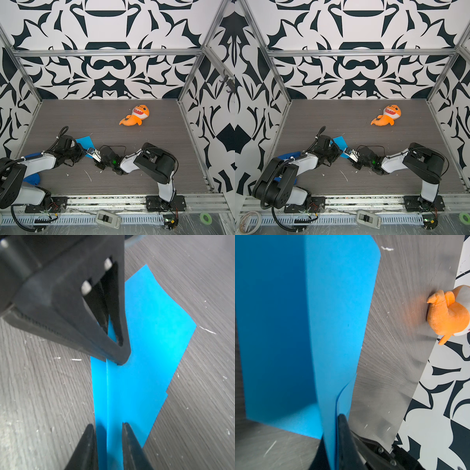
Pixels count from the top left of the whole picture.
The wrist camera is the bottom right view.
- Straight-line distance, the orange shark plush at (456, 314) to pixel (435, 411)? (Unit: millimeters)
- Just about 522 millimeters.
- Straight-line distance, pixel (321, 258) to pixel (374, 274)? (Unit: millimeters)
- Just about 67 millimeters.
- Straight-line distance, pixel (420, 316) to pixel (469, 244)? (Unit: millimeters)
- Just about 364 millimeters.
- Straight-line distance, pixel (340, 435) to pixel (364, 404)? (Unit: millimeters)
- Just about 135 millimeters.
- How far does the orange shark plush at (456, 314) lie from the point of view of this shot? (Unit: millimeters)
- Approximately 334 millimeters.
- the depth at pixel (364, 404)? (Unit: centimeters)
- Close to 20.2 centimeters.
